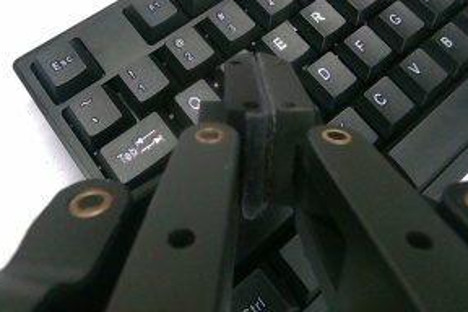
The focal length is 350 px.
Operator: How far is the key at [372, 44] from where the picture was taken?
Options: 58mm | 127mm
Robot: 127mm
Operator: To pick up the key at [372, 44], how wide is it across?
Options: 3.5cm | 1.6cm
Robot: 1.6cm
